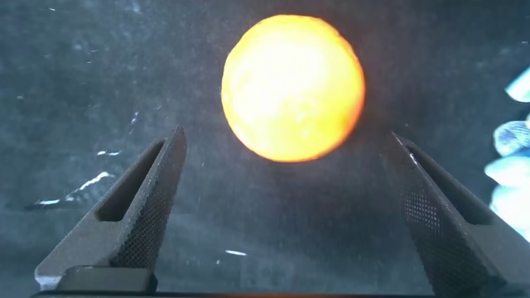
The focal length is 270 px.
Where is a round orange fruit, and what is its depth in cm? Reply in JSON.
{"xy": [293, 86], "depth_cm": 11.1}
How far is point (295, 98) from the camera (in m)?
0.112
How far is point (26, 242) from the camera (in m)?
0.257
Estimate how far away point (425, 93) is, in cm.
17.2
